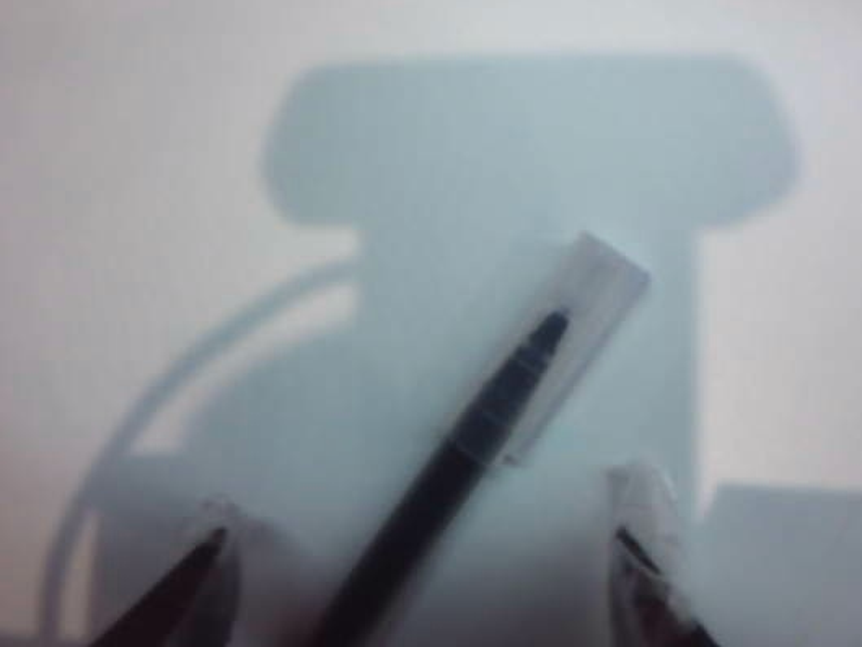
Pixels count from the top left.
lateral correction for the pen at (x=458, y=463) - 0.003 m right.
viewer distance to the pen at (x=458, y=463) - 0.115 m.
